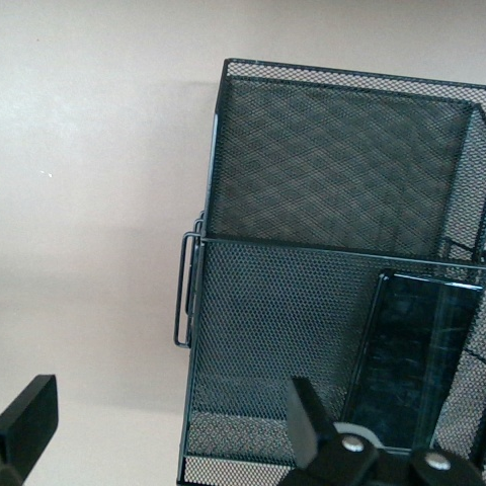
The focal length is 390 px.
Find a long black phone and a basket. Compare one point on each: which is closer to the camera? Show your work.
Long black phone: at (412, 354), depth ~ 28.9 cm
Basket: at (331, 161), depth ~ 39.3 cm
Comparison: 28.9 < 39.3
Closer: long black phone
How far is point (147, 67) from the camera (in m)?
0.385
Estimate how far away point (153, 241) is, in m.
0.420
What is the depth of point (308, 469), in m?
0.091
